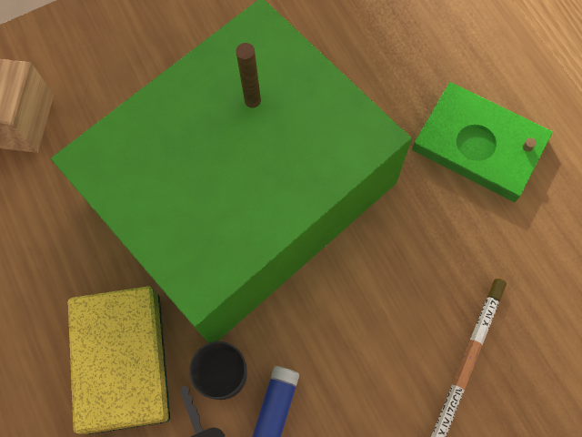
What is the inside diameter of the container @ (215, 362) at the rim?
34mm
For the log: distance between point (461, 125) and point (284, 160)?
153mm
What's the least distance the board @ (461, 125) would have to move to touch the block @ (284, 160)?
27mm
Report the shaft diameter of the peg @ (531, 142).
7mm
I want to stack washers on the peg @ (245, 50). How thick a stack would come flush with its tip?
57mm
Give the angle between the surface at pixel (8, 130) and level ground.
90°
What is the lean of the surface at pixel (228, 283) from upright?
90°
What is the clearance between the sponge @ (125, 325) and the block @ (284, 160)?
4mm
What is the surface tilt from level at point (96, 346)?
0°
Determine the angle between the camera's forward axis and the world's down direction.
19°
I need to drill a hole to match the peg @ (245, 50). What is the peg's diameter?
11mm
